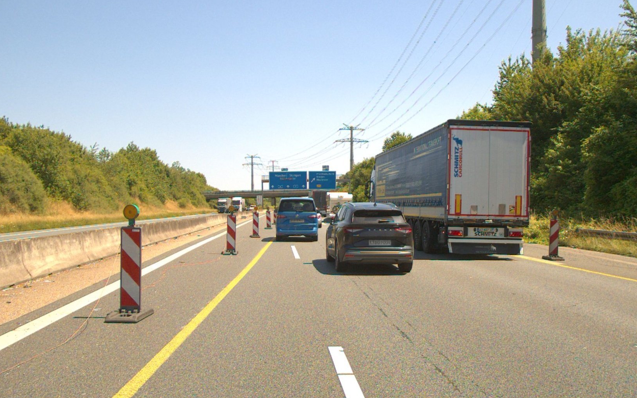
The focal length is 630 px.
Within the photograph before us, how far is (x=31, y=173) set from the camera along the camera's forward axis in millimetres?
77312

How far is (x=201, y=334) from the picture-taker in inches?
292

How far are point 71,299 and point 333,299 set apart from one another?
13.8 feet

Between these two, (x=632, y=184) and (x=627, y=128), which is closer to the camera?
(x=632, y=184)

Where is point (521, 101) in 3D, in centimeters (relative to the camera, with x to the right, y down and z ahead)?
(1535, -701, 4715)

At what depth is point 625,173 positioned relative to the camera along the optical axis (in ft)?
96.7

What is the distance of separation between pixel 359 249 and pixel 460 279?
89.9 inches

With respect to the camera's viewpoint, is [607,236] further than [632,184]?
No

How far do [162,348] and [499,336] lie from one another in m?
3.87

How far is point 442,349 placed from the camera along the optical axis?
6.80 m

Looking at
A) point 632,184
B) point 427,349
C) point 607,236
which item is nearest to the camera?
point 427,349

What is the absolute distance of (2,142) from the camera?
2977 inches

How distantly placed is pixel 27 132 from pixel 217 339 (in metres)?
80.5

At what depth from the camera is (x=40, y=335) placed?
7.37 m

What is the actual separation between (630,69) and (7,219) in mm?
47684

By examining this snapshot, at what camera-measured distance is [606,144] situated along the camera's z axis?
29519 mm

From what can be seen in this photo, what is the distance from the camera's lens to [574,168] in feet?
116

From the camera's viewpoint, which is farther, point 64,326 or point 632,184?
point 632,184

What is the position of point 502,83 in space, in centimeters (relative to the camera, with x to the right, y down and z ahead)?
(1688, -1004, 5739)

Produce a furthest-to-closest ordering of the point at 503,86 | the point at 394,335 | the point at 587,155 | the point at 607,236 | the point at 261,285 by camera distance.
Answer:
the point at 503,86
the point at 587,155
the point at 607,236
the point at 261,285
the point at 394,335

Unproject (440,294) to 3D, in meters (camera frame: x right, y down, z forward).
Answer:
(2.13, 1.60, 10.97)

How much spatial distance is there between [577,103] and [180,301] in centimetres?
3758

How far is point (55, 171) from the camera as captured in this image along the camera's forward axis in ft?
258
